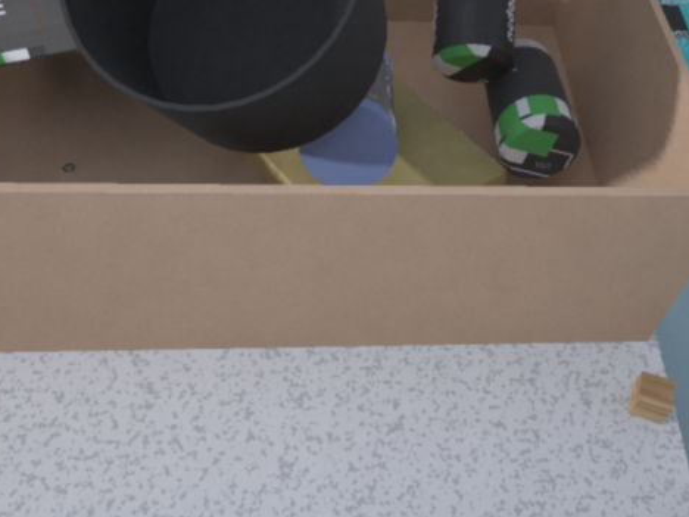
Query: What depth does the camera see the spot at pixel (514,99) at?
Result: 55.2 centimeters
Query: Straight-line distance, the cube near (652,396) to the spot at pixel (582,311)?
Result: 7.5 centimeters
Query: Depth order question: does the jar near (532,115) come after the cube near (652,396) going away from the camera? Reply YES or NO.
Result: YES
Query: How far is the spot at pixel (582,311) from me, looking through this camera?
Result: 47.1 centimeters
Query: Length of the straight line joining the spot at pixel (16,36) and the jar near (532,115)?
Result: 38.3 centimeters
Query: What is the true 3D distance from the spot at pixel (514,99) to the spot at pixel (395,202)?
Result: 22.9 centimeters
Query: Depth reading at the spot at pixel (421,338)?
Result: 50.1 centimeters
